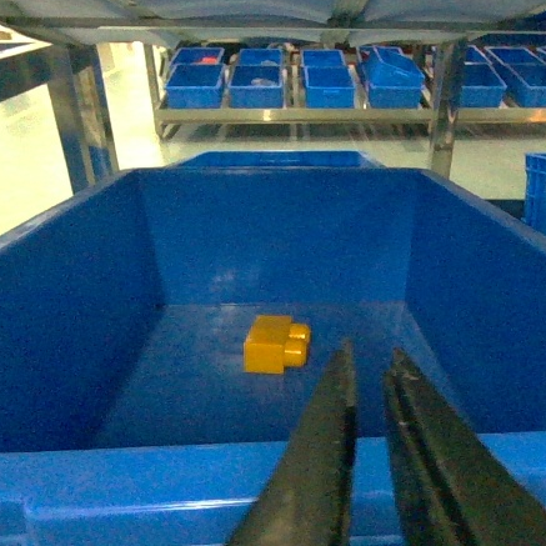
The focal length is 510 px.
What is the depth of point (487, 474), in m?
0.068
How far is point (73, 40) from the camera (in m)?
0.819
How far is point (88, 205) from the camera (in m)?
0.436
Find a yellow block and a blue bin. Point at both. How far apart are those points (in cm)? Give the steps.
Yellow block: pixel (275, 344), depth ≈ 47.8 cm
Blue bin: pixel (185, 476), depth ≈ 13.1 cm
Gap in the image plane ≈ 2.6 cm
Depth gap = 47.8 - 13.1 = 34.7 cm
Total distance = √(gap in the image plane² + depth gap²) = √(2.6² + 34.7²) = 34.8 cm
